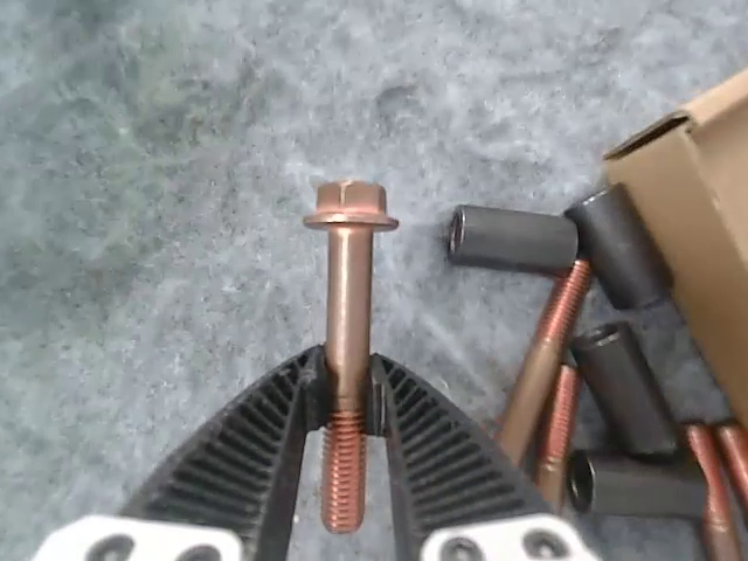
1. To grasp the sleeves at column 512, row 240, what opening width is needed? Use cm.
2 cm
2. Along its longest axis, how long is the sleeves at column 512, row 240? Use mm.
40 mm
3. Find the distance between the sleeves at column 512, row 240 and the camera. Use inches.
6 in
